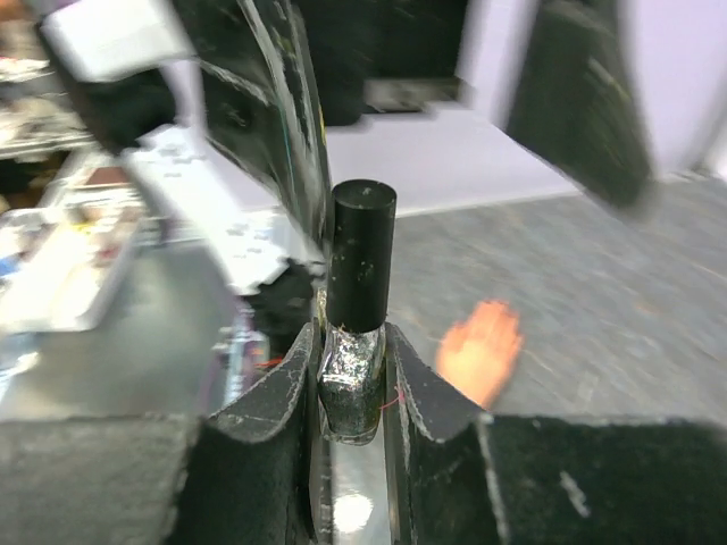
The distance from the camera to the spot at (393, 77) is 17 centimeters.
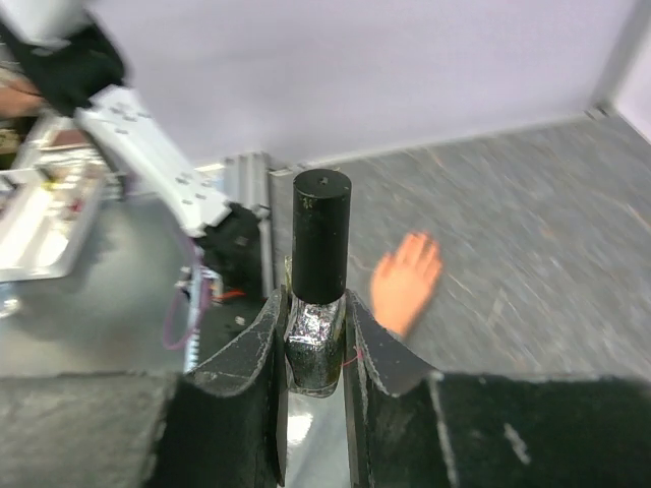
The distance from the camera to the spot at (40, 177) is 80 centimeters.
